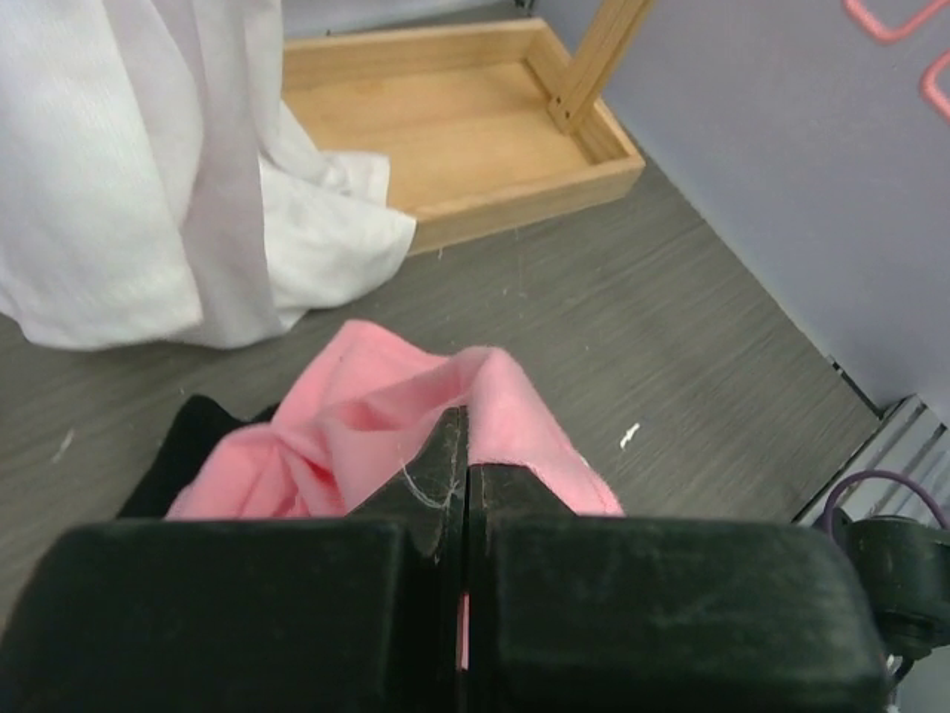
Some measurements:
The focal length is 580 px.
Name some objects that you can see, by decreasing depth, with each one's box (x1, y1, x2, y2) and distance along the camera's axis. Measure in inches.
1. wooden rack: [284, 0, 652, 253], 25.6 in
2. black cloth: [116, 395, 278, 518], 13.7 in
3. white cloth: [0, 0, 414, 349], 5.3 in

